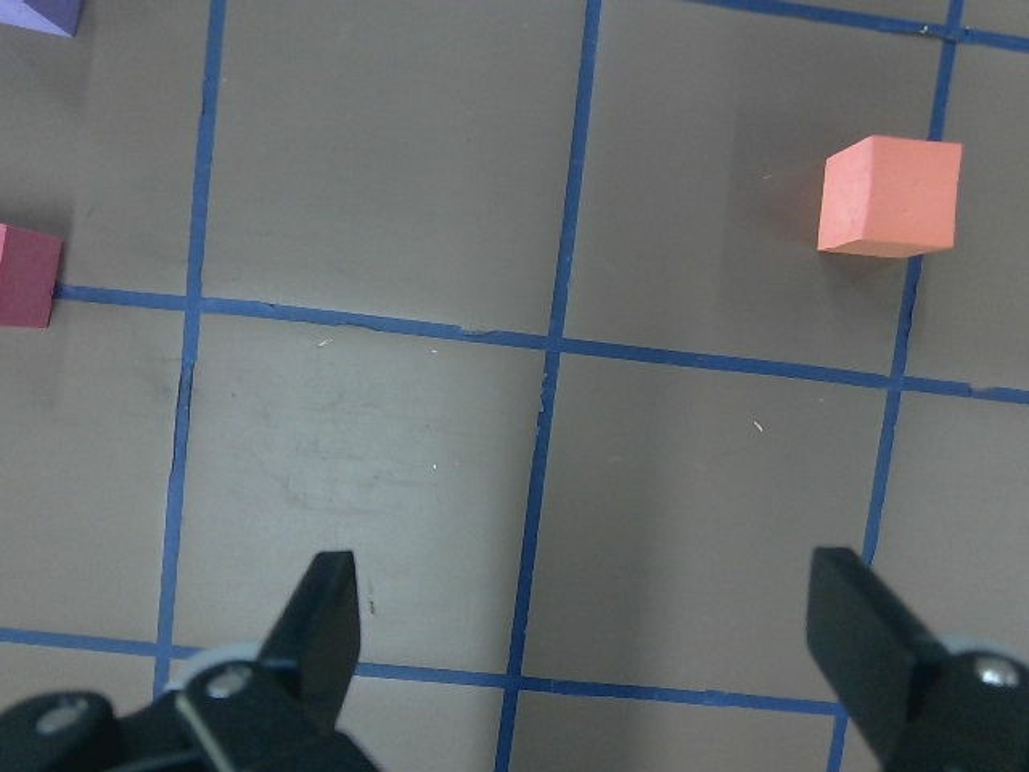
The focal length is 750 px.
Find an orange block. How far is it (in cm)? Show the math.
Pixel: (891, 185)
Endpoints: (824, 190), (955, 203)
Apparent span = sqrt((955 - 824)^2 + (203 - 190)^2) = 132 px
Physical span: about 7.9 cm
Depth = focal length * physical span / apparent span = 750 * 7.9 / 132 = 44.9 cm
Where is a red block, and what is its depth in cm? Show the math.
Pixel: (29, 256)
Endpoints: (31, 232), (31, 327)
Apparent span = 327 - 232 = 95 px
Physical span: about 6.0 cm
Depth = focal length * physical span / apparent span = 750 * 6.0 / 95 = 47.4 cm
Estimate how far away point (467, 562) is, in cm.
51.8
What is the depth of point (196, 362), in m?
0.498
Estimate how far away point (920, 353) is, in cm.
52.0
